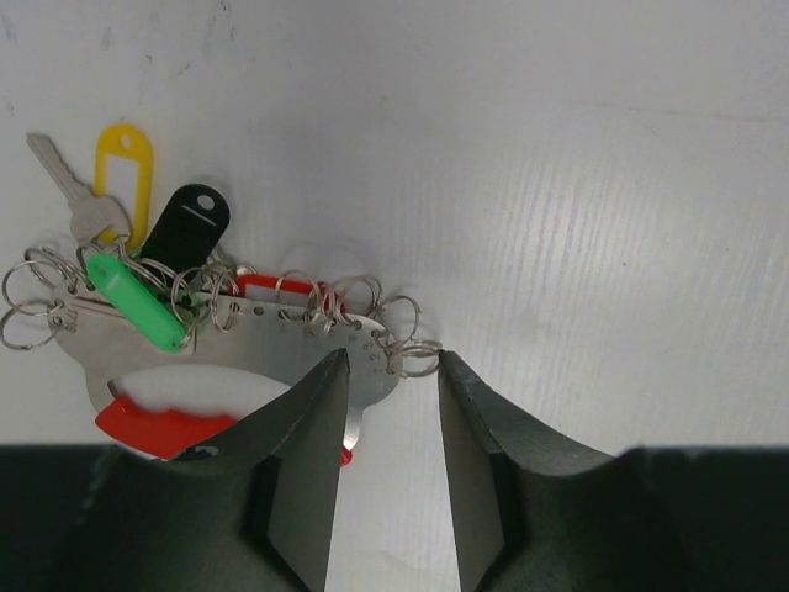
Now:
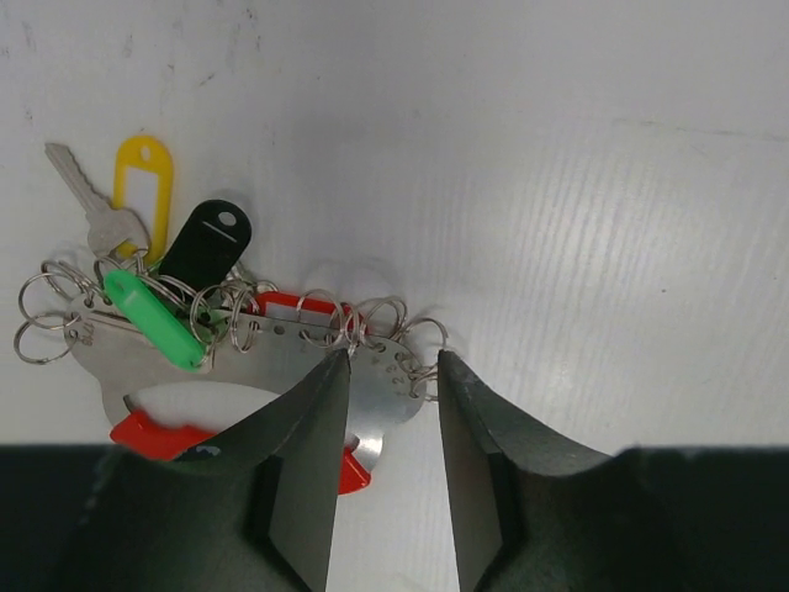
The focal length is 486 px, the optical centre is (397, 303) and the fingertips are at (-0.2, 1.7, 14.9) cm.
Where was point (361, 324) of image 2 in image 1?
[337, 302]
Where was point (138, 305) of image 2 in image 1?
[121, 289]
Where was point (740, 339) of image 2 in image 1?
[697, 309]
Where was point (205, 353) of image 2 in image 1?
[186, 333]
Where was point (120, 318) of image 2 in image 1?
[103, 304]
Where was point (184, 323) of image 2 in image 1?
[166, 306]
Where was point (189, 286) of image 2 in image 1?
[170, 268]
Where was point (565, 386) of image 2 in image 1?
[535, 359]
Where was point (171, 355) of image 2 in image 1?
[154, 338]
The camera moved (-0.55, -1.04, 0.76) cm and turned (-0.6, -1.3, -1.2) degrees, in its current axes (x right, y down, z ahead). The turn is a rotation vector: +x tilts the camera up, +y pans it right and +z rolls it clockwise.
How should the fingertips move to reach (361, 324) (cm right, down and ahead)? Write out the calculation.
Same point in image 1: (337, 302)
Lens distortion: small
With the camera's turn undone = (337, 302) rotated by (0.6, 1.3, 1.2) degrees = (348, 296)
Disparity in y = 296 − 324 = -28 px
Pixels from centre = 296 − 303 = -7 px
Depth = (focal length × move down − pixels from centre × move ahead) ÷ disparity = (486 × (-1.04) − (-7) × 0.76) ÷ (-28) = (-505.44 − (-5.32)) ÷ (-28) = -500.12 ÷ (-28) = 17.9 cm
Right of the camera = (x − centre x) × depth ÷ focal length = (361 − 397) × 17.9 ÷ 486 = -1.3 cm
Down from the camera = (y − centre y) × depth ÷ focal length = (324 − 303) × 17.9 ÷ 486 = 0.8 cm
From the fingertips = (right, down, depth) − fingertips = (-1.3, 0.8, 17.9) − (-0.2, 1.7, 14.9) = (-1.1, -0.9, 3.0) cm
Is that point where the fingertips would close? no
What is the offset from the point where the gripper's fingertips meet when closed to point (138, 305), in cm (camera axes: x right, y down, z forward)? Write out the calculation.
Same point in image 1: (121, 289)
Lens distortion: small
With the camera's turn undone = (121, 289) rotated by (0.6, 1.3, 1.2) degrees = (136, 279)
Disparity in y = 279 − 305 = -26 px
Pixels from centre = 279 − 303 = -24 px
Depth = (focal length × move down − pixels from centre × move ahead) ÷ disparity = (486 × (-1.04) − (-24) × 0.76) ÷ (-26) = (-505.44 − (-18.24)) ÷ (-26) = -487.2 ÷ (-26) = 18.7 cm
Right of the camera = (x − centre x) × depth ÷ focal length = (138 − 397) × 18.7 ÷ 486 = -10.0 cm
Down from the camera = (y − centre y) × depth ÷ focal length = (305 − 303) × 18.7 ÷ 486 = 0.1 cm
From the fingertips = (right, down, depth) − fingertips = (-10.0, 0.1, 18.7) − (-0.2, 1.7, 14.9) = (-9.8, -1.6, 3.8) cm
Is that point where the fingertips would close? no
